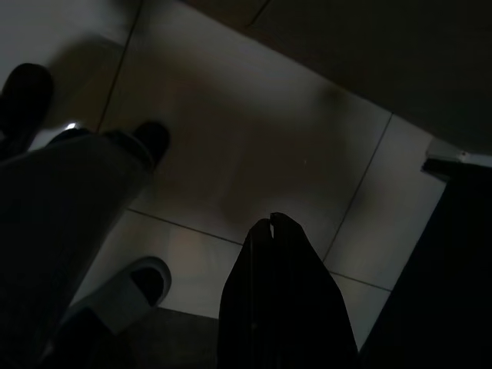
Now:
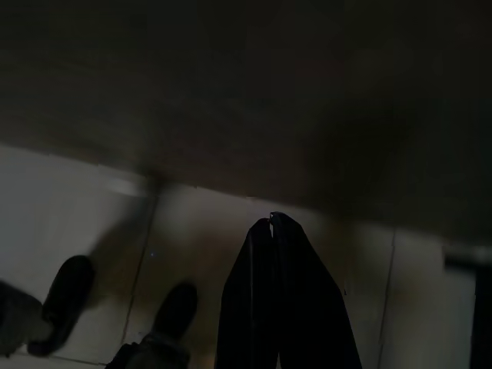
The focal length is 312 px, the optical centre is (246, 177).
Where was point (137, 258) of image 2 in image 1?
[107, 84]
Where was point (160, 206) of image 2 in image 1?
[139, 27]
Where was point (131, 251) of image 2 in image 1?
[100, 75]
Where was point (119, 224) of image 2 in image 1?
[88, 39]
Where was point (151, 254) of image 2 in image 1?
[124, 84]
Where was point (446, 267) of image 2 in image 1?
[424, 167]
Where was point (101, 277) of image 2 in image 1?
[62, 96]
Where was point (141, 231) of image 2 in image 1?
[114, 53]
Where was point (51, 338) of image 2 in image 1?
[2, 149]
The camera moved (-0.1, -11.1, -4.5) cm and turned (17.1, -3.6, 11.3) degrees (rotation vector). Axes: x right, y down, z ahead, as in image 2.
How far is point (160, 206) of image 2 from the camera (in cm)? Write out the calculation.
In image 1: (139, 27)
Lens distortion: small
Corrected for the turn = (139, 27) rotated by (-17.1, 3.6, -11.3) degrees = (152, 150)
Parallax in y = 150 − 206 = -56 px
Pixels from centre = 150 − 177 = -27 px
Depth = (focal length × move down − pixels from centre × move ahead) ÷ parallax = (312 × (-11.1) − (-27) × (-4.5)) ÷ (-56) = (-3463.2 − 121.5) ÷ (-56) = -3584.7 ÷ (-56) = 64.0 cm
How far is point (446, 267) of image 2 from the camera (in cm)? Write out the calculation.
In image 1: (424, 167)
Lens distortion: small
Corrected for the turn = (424, 167) rotated by (-17.1, 3.6, -11.3) degrees = (458, 223)
Parallax in y = 223 − 267 = -44 px
Pixels from centre = 223 − 177 = 46 px
Depth = (focal length × move down − pixels from centre × move ahead) ÷ parallax = (312 × (-11.1) − 46 × (-4.5)) ÷ (-44) = (-3463.2 − (-207)) ÷ (-44) = -3256.2 ÷ (-44) = 74.0 cm
